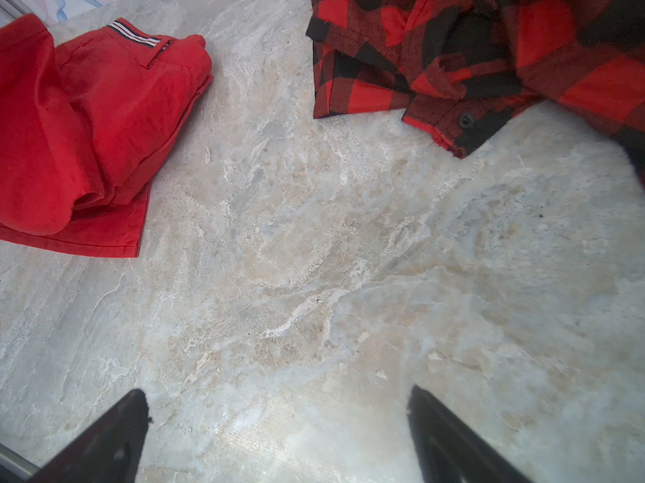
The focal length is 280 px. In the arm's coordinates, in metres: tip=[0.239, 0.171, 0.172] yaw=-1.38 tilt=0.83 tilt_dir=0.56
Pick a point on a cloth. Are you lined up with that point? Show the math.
Cloth: pixel (457, 60)
Where the gripper would land if lowered straight down: (348, 362)
Offset right in the picture ≈ 0.111 m
Offset up in the picture ≈ 0.223 m
Picture right, in the arm's axes = (cos(yaw), sin(yaw)) = (cos(-1.38), sin(-1.38)) = (0.190, -0.982)
Picture up, in the arm's axes = (-sin(yaw), cos(yaw)) = (0.982, 0.190)
Move = offset right * picture right + offset up * picture up = 0.111 * (0.190, -0.982) + 0.223 * (0.982, 0.190) = (0.240, -0.067) m
Target = tip + move = (0.239, 0.171) + (0.240, -0.067) = (0.479, 0.104) m
Distance to move = sqrt(0.240^2 + (-0.067)^2) = 0.249 m
Lined up (within 0.02 m)? 0.249 >= 0.02, so no
